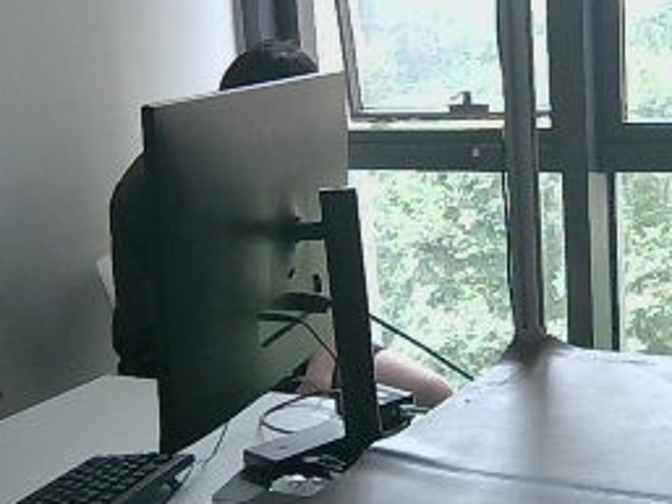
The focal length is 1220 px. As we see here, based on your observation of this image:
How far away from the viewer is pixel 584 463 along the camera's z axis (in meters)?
1.11

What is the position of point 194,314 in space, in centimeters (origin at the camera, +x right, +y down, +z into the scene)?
(-13.3, 6.0, 117.4)

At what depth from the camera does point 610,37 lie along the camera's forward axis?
2.84 m

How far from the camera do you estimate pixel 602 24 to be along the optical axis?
284.2 centimetres

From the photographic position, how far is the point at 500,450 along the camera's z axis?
1165 mm

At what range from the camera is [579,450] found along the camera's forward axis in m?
1.15

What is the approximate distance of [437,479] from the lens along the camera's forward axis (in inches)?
43.47

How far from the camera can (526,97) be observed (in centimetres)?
143.8

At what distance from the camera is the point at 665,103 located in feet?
9.30

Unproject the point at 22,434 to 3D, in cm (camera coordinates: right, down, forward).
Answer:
(-41.4, 24.4, 166.4)

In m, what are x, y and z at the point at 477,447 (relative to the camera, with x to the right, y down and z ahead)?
(0.138, 0.192, 1.179)

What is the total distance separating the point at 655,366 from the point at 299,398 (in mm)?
529

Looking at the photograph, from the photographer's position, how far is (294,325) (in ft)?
4.55
